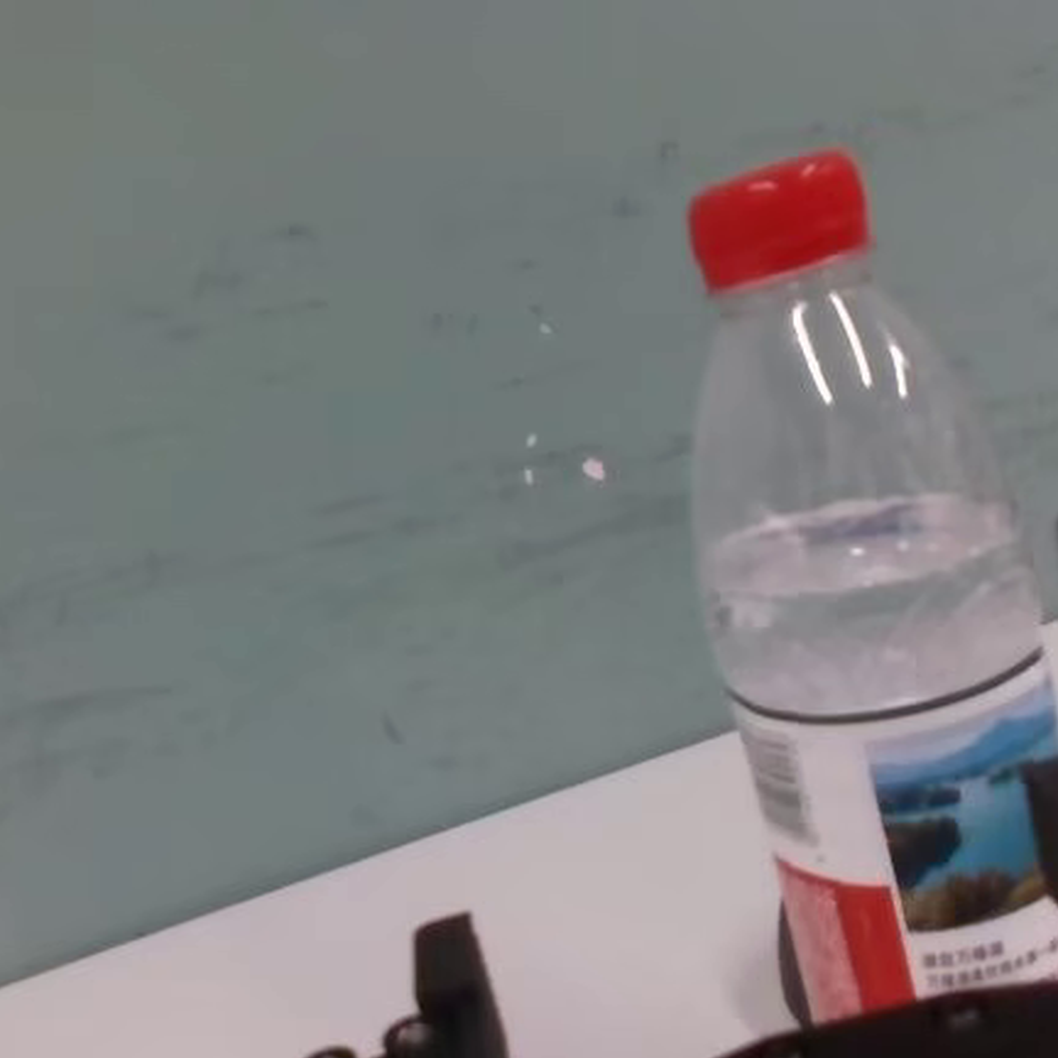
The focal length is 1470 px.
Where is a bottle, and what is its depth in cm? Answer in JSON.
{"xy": [865, 574], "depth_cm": 27.6}
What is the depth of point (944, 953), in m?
0.289
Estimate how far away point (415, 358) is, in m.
0.555
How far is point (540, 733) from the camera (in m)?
0.597
